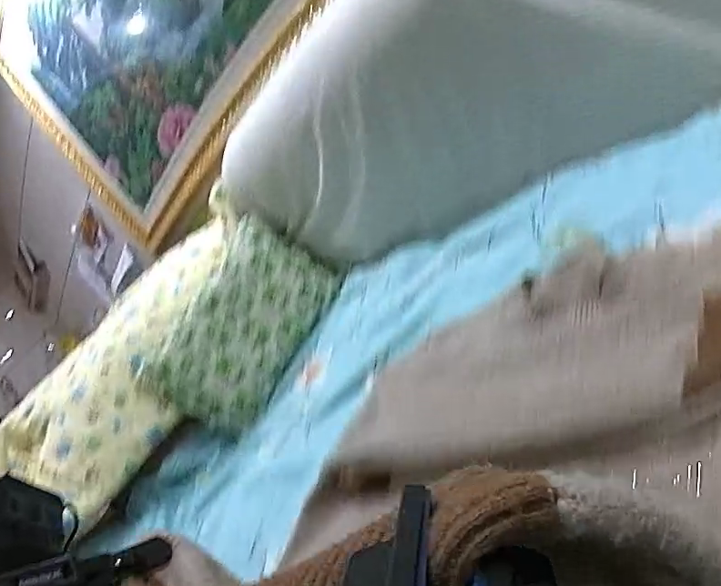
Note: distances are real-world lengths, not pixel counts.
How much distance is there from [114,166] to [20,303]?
1.818m

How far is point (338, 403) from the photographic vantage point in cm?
65.8

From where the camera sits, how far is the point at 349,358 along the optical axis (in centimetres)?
72.3

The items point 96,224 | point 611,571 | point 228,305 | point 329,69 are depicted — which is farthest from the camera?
point 96,224

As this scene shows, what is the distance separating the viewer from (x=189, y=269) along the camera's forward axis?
1.050 metres

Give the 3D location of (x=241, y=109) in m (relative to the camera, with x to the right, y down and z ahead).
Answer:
(-0.267, -0.402, 1.169)

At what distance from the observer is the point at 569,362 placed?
0.359m

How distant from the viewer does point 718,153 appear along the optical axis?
42.9 centimetres

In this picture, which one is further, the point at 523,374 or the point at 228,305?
the point at 228,305

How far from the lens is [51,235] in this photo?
2220 mm

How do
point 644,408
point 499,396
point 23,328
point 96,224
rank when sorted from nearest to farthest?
1. point 644,408
2. point 499,396
3. point 96,224
4. point 23,328

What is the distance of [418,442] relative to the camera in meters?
0.375

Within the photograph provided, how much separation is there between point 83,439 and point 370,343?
1.579 feet

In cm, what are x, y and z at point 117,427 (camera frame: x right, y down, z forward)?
(-38.7, 19.7, 80.7)

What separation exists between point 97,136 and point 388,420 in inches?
59.67

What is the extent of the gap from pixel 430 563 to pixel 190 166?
1427 mm

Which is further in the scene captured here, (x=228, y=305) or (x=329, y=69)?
(x=228, y=305)

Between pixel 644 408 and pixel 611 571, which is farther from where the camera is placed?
pixel 644 408

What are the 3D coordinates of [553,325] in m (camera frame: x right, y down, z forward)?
(0.148, 0.024, 0.417)

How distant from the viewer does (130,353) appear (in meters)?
0.895

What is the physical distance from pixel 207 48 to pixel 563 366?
107.3cm

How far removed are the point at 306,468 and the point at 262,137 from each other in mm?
553

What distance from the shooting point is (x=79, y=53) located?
136.2cm
